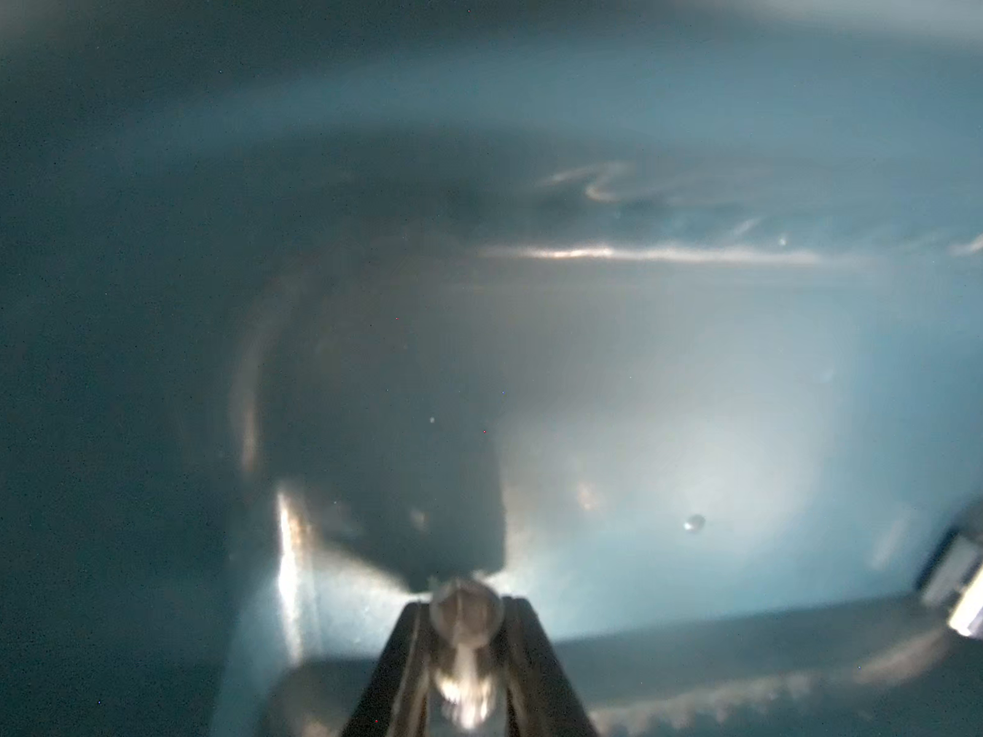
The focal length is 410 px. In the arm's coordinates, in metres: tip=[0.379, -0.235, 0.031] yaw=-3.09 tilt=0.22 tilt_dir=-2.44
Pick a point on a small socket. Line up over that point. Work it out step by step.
Small socket: at (464, 638)
Where the gripper would land: (472, 607)
Gap right in the picture: about -0.004 m
Gap up in the picture: about 0.006 m (as if seen from straight overhead; perspective puts the point's pixel below the landing spot)
Picture right, in the arm's axes = (cos(yaw), sin(yaw)) = (cos(-3.09), sin(-3.09)) = (-0.999, -0.052)
Picture up, in the arm's axes = (-sin(yaw), cos(yaw)) = (0.052, -0.999)
Move = gap right * picture right + gap up * picture up = -0.004 * (-0.999, -0.052) + 0.006 * (0.052, -0.999) = (0.004, -0.006) m
Target = tip + move = (0.379, -0.235) + (0.004, -0.006) = (0.383, -0.241) m
Distance to move = sqrt(0.004^2 + (-0.006)^2) = 0.007 m
Already lined up (within 0.02 m)? 0.007 < 0.02, so yes
